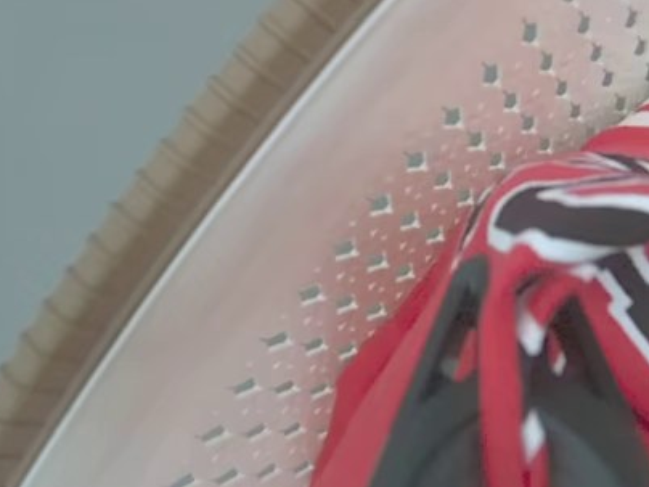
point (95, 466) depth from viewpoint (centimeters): 20.1
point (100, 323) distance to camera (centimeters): 18.1
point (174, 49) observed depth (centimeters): 38.5
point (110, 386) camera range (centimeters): 19.2
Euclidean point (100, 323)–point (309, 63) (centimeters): 7.1
